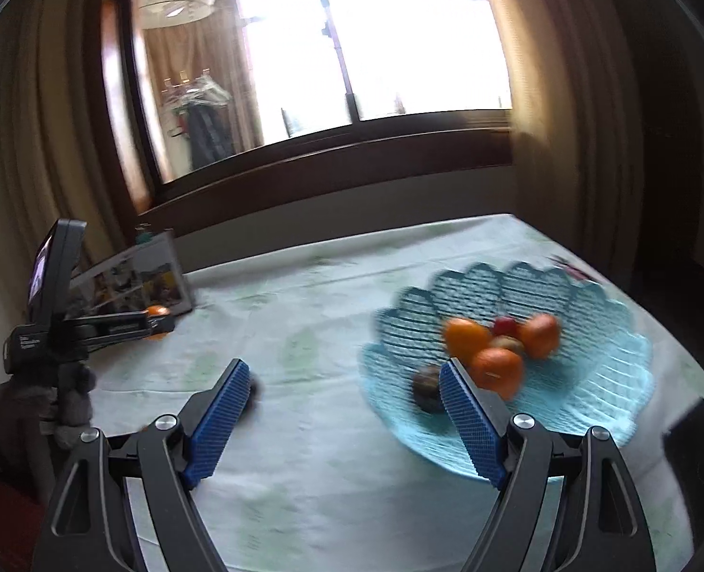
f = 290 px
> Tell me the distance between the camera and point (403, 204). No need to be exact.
30 inches.
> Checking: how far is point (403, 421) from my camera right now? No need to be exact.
6 inches.
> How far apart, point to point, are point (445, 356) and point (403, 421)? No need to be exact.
4 inches.
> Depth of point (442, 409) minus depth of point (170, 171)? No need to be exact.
-28 inches.
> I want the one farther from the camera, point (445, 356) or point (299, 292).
Point (299, 292).
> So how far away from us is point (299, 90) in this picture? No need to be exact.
29 inches.
